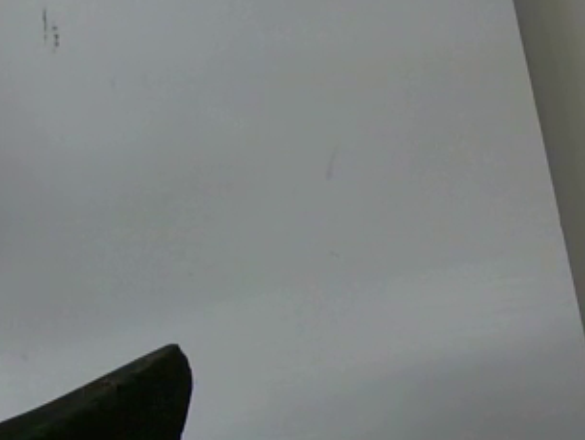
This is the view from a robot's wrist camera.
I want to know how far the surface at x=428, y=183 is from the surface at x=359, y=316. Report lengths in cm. 7.5 cm.
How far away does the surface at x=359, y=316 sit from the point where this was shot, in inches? 13.7 in.
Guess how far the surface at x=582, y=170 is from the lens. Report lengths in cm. 39.1 cm.
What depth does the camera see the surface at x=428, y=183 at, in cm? 36.9 cm.
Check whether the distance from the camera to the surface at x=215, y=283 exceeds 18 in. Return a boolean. False
